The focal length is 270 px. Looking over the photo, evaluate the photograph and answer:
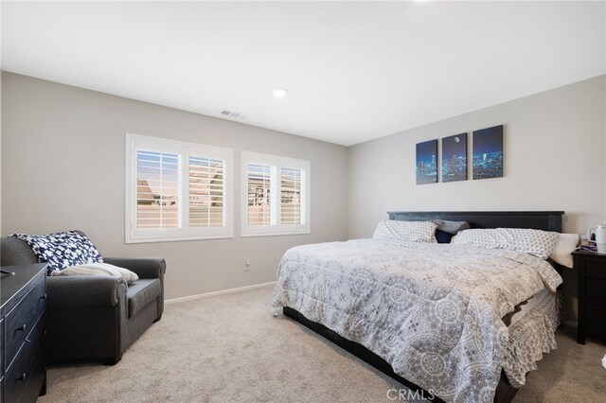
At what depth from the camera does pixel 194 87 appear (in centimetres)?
295

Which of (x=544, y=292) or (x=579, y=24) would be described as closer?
(x=579, y=24)

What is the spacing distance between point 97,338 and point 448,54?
11.7 feet

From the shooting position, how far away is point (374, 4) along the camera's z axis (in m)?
1.75

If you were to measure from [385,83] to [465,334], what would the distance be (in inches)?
93.4

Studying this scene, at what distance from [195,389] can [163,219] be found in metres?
2.20

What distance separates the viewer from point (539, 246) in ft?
8.23

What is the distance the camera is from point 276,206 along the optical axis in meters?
4.48

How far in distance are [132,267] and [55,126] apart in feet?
5.50

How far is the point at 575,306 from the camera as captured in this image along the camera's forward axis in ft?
8.98

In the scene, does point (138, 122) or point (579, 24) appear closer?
point (579, 24)

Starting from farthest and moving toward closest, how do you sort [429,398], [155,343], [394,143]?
1. [394,143]
2. [155,343]
3. [429,398]

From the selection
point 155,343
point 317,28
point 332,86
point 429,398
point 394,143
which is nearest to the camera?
point 429,398

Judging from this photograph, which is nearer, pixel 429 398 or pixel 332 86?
pixel 429 398

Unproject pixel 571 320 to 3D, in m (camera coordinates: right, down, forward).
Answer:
(2.73, 1.21, 2.76)

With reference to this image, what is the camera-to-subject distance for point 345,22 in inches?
75.3

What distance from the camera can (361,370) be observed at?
2004 mm

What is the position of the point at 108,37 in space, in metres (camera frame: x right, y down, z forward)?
(-1.50, -1.26, 2.09)

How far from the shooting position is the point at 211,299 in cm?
360

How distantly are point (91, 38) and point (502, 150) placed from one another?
14.0 ft

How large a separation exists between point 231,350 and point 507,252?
2.61 metres

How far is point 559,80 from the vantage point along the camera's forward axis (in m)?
2.76

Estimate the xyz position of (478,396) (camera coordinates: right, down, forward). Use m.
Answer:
(0.89, 0.99, 1.38)
